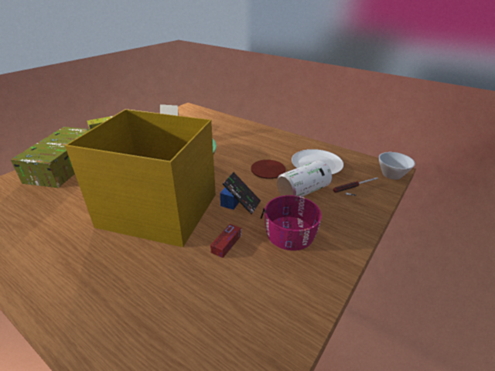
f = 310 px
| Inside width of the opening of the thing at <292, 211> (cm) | 10.4cm |
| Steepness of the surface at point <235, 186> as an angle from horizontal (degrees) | 41° |
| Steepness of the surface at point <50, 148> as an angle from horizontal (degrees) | 0° |
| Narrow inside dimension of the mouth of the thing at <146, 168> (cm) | 17.6cm |
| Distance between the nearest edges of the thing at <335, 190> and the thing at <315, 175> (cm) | 1.4cm |
